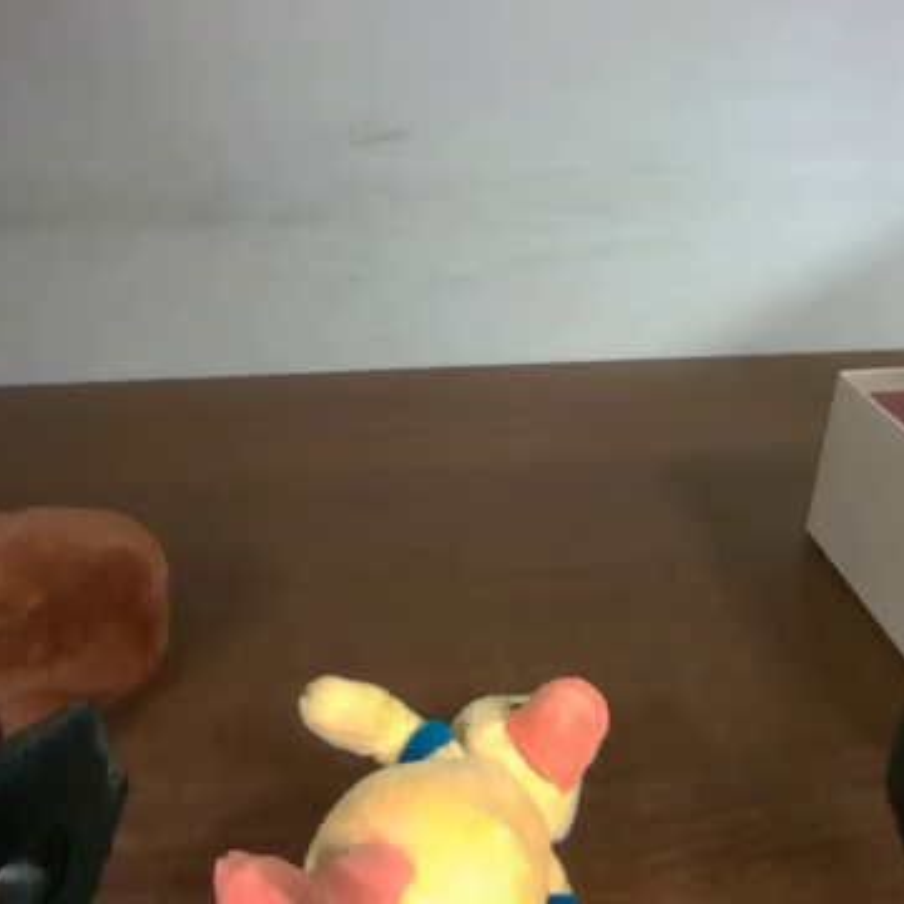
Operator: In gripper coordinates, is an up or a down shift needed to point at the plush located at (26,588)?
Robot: down
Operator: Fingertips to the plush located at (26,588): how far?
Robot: about 259 mm
